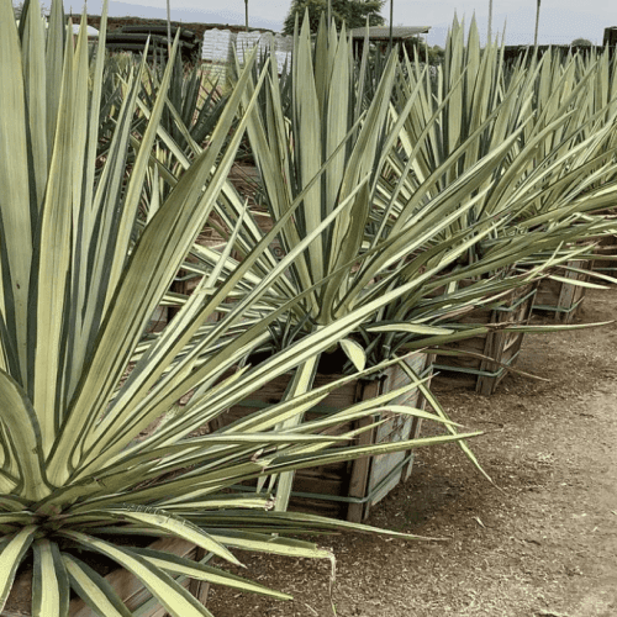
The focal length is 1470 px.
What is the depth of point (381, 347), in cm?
434.9
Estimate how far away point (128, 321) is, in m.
3.146
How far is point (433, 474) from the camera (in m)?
4.835
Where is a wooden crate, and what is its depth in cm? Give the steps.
Location: (359, 473)
Edges: (248, 488), (428, 372)
Apparent size = sqrt((428 - 248)^2 + (488 - 372)^2) = 214 px
True size ≈ 63.0 cm
Depth = focal length * true size / apparent size = 1470 * 63.0 / 214 = 432.8 cm
